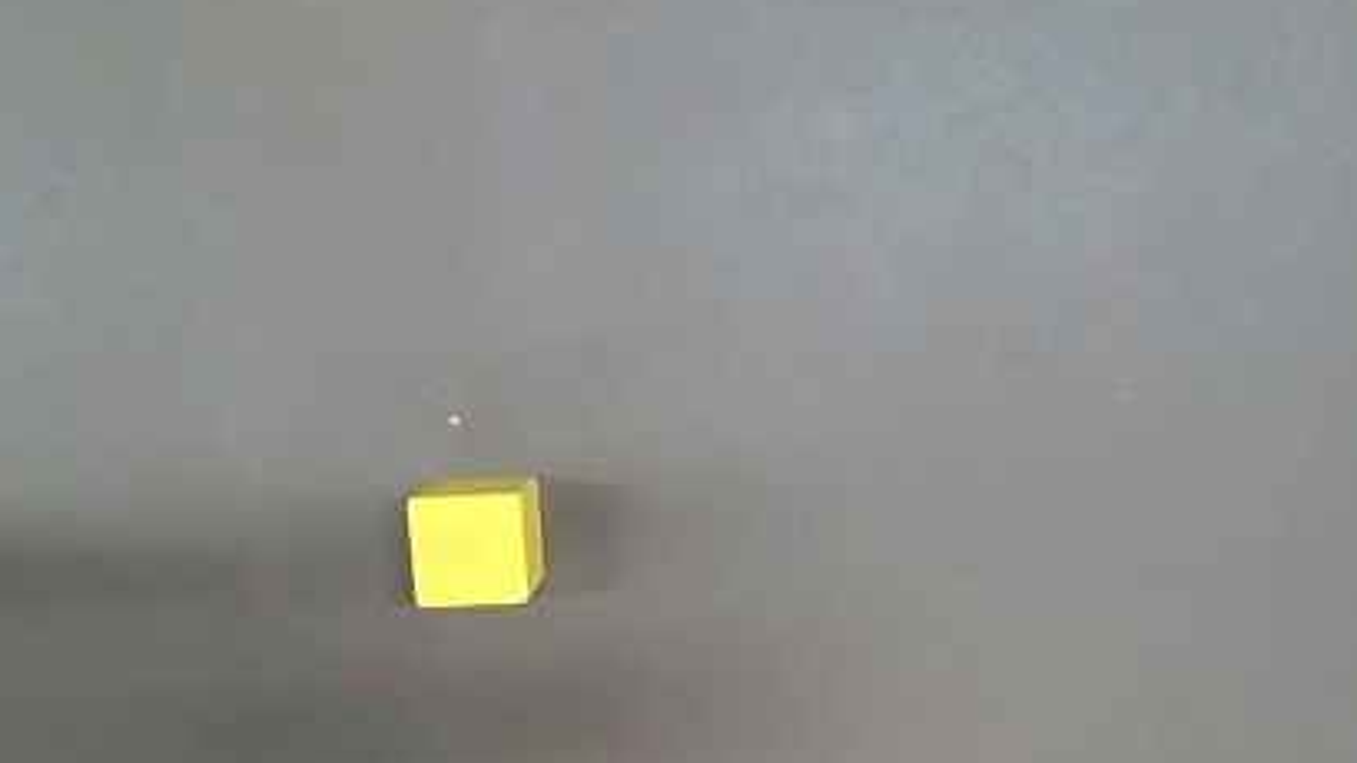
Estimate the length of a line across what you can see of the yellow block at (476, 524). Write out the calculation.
Actual size: about 5.4 cm
Edges: (476, 479), (476, 605)
Size in the image = 605 - 479 = 126 px
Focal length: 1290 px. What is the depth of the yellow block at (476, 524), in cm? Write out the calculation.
Distance = focal length * actual size / size in the image = 1290 * 5.4 / 126 = 55.3 cm
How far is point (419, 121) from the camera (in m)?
0.569
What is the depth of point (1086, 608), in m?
0.614
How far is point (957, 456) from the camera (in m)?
0.599
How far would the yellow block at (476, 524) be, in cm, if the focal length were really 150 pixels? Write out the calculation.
Distance = focal length * actual size / size in the image = 150 * 5.4 / 126 = 6.4 cm
